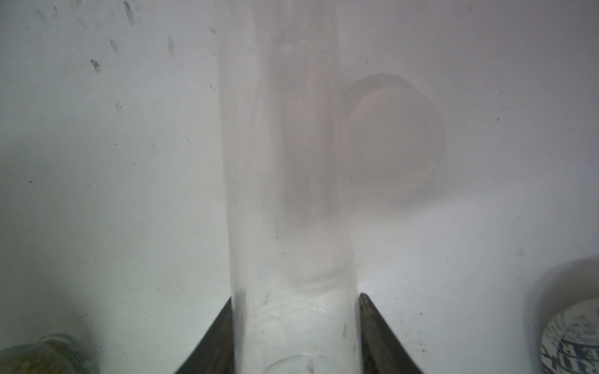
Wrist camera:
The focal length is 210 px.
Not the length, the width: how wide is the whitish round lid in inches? 2.4
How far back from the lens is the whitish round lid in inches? 5.0
